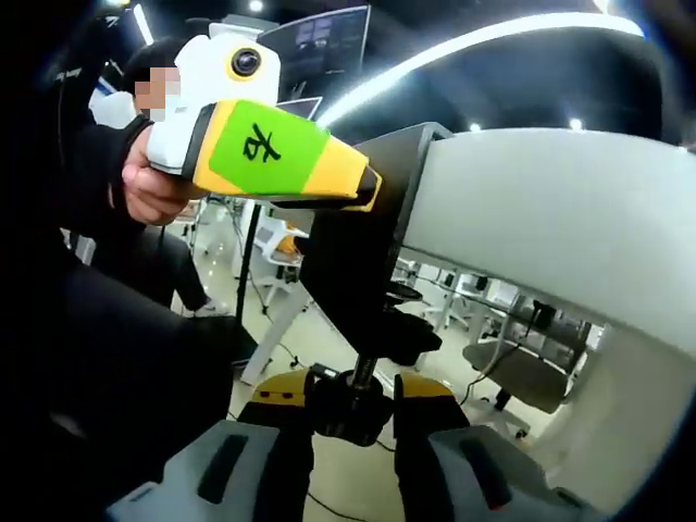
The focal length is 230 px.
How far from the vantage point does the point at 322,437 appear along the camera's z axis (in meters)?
0.647

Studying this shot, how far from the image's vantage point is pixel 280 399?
0.074 m

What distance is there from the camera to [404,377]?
90 mm

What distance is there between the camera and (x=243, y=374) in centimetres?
77.9

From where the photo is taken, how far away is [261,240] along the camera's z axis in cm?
147.1

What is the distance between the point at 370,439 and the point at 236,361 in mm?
946

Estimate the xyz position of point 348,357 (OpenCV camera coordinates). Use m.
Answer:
(-0.055, 0.574, 1.294)

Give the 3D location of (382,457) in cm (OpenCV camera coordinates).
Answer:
(8.9, 71.2, 60.4)

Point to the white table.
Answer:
(566, 218)

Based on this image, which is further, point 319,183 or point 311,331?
point 311,331

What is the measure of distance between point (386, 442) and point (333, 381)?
89.8cm

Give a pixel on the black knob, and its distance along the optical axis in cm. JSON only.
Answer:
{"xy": [350, 404], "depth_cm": 7.9}

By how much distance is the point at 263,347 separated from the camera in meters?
0.759

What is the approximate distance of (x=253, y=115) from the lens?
0.134 feet

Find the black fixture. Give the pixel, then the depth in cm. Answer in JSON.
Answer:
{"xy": [364, 261], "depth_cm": 5.3}

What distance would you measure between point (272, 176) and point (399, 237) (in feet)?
0.098

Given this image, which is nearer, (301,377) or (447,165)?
(447,165)

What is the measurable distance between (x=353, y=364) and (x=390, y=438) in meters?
0.551

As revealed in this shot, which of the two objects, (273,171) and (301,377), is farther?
(301,377)

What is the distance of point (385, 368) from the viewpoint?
4.192 ft
